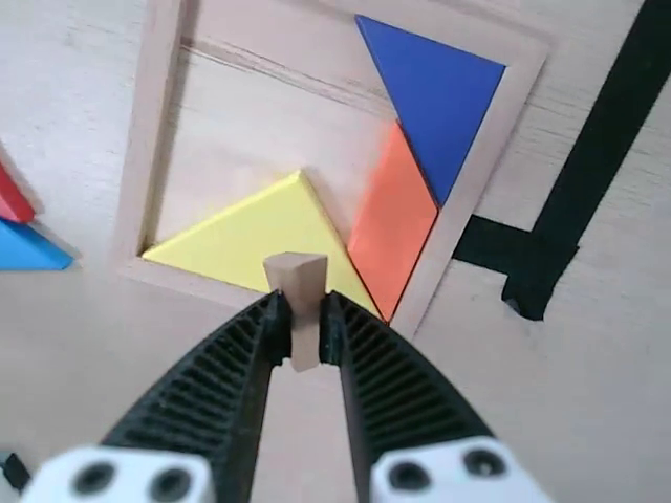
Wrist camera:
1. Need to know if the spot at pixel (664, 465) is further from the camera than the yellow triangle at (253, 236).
Yes
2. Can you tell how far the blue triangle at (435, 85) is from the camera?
15.1 centimeters
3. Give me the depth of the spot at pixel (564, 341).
19.6 centimeters
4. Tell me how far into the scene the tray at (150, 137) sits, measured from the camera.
16.5 centimeters
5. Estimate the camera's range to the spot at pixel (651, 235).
17.5 centimeters
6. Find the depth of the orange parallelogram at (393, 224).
17.0 centimeters
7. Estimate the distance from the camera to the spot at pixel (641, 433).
21.5 centimeters
